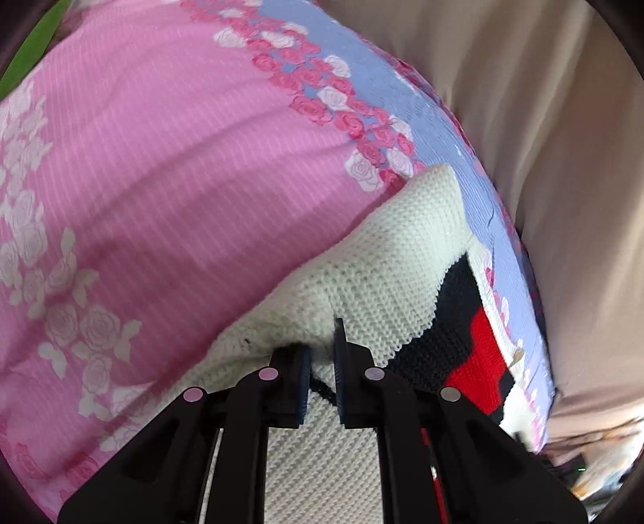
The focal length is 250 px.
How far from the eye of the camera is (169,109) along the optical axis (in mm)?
133

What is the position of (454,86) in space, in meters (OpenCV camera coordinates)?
(0.271, -0.364, 0.354)

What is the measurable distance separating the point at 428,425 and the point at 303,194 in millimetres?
153

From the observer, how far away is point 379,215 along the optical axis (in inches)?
5.92

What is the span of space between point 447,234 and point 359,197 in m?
0.076

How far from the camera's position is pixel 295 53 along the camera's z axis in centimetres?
20.7

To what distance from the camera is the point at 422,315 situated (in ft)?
0.497

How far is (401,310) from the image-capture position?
0.139m

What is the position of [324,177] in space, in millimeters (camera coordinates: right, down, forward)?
(2, -65, 179)

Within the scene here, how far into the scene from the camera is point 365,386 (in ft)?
0.238

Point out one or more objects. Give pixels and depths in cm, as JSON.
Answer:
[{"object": "small cream knitted sweater", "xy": [386, 258], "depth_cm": 13.4}]

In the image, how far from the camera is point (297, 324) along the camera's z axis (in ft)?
0.326

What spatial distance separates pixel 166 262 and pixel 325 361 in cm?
9.7

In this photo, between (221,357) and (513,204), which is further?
(513,204)

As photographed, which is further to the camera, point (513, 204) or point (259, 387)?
point (513, 204)

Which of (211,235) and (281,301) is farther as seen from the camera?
(211,235)

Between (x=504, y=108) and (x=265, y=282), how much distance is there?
19.64 inches

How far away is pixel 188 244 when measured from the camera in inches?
4.85
